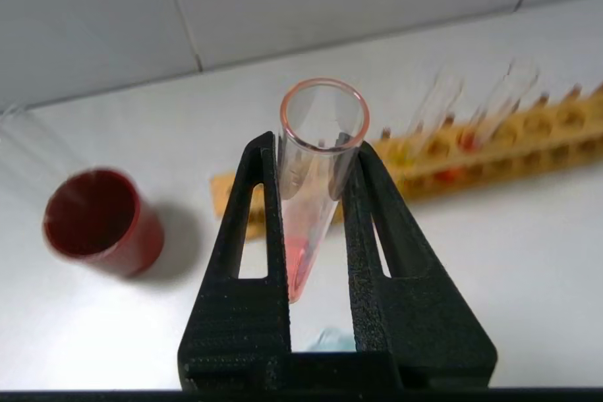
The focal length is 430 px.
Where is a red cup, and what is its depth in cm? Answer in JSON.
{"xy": [103, 229], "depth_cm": 41.0}
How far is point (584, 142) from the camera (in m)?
0.431
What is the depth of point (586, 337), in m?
0.362
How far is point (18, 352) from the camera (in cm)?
39.3
